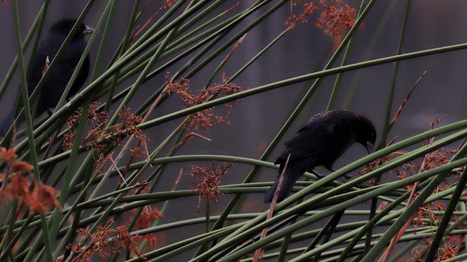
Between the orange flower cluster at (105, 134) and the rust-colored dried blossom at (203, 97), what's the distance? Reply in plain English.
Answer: Taking depth into account, the orange flower cluster at (105, 134) and the rust-colored dried blossom at (203, 97) are 11.5 cm apart.
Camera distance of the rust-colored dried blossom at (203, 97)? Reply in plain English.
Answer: In this image, the depth of the rust-colored dried blossom at (203, 97) is roughly 89.3 cm.
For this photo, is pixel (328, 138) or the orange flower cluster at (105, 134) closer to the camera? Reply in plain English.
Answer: Looking at pixel (328, 138) and the orange flower cluster at (105, 134), what sits nearer the lens is the orange flower cluster at (105, 134).
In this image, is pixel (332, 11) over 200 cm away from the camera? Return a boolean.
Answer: false
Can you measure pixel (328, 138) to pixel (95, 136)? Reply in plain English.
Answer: The distance of pixel (328, 138) from pixel (95, 136) is about 45.9 cm.
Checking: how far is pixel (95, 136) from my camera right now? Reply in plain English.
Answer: The z-distance from the camera to pixel (95, 136) is 86.4 cm.
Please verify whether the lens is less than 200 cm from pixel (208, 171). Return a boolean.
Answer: true
